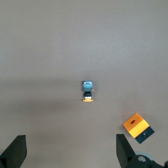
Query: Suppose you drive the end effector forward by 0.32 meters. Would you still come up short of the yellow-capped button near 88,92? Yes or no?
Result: yes
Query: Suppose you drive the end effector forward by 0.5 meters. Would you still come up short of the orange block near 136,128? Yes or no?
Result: no
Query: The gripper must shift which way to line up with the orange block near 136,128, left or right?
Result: The answer is right.
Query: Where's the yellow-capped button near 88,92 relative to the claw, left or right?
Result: Should be right.
